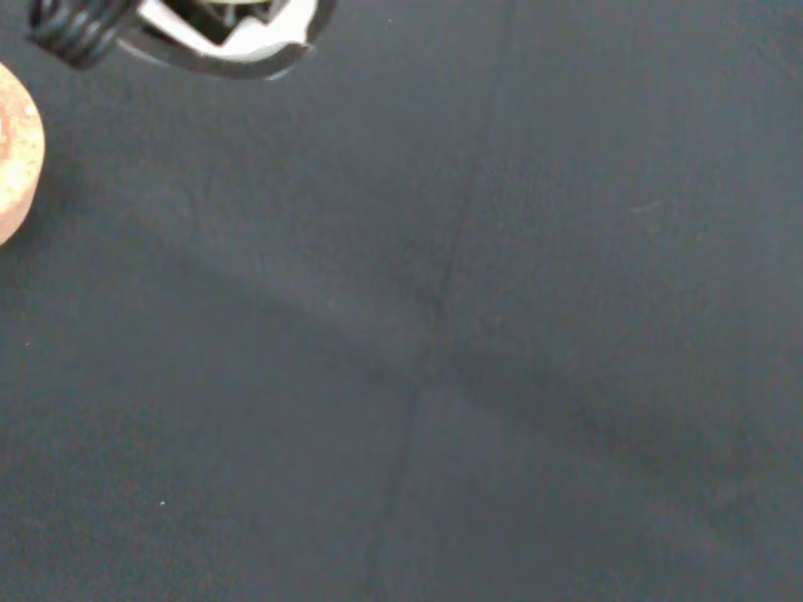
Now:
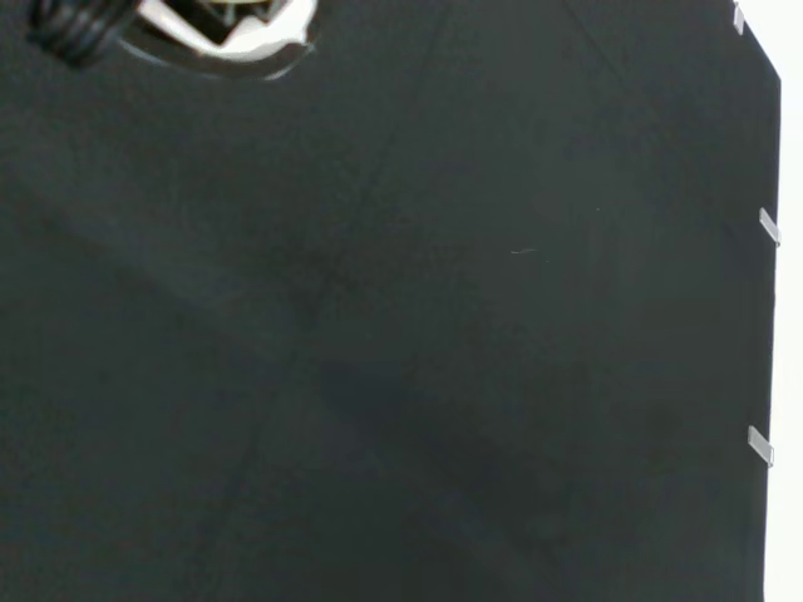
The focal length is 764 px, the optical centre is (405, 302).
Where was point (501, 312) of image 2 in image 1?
[632, 275]
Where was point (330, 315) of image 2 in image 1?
[455, 306]
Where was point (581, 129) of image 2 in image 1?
[682, 73]
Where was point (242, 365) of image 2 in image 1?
[379, 368]
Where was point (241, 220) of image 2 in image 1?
[351, 229]
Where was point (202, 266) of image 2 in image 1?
[323, 280]
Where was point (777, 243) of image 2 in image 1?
out of view
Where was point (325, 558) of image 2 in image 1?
[497, 548]
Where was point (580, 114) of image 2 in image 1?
[677, 58]
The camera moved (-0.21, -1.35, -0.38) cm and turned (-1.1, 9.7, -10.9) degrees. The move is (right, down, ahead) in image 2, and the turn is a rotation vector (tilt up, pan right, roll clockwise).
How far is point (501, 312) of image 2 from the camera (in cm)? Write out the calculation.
Match in image 1: (632, 275)
Lens distortion: small
With the camera's turn undone = (632, 275) rotated by (1.1, -9.7, 10.9) degrees = (500, 291)
Parallax in y = 291 − 312 = -21 px
Pixels from centre = 291 − 302 = -11 px
Depth = (focal length × move down − pixels from centre × move ahead) ÷ parallax = (764 × (-1.35) − (-11) × (-0.38)) ÷ (-21) = (-1031.4 − 4.18) ÷ (-21) = -1035.58 ÷ (-21) = 49.3 cm
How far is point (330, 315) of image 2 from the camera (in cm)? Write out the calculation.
Match in image 1: (455, 306)
Lens distortion: small
With the camera's turn undone = (455, 306) rotated by (1.1, -9.7, 10.9) degrees = (326, 288)
Parallax in y = 288 − 315 = -27 px
Pixels from centre = 288 − 302 = -14 px
Depth = (focal length × move down − pixels from centre × move ahead) ÷ parallax = (764 × (-1.35) − (-14) × (-0.38)) ÷ (-27) = (-1031.4 − 5.32) ÷ (-27) = -1036.72 ÷ (-27) = 38.4 cm
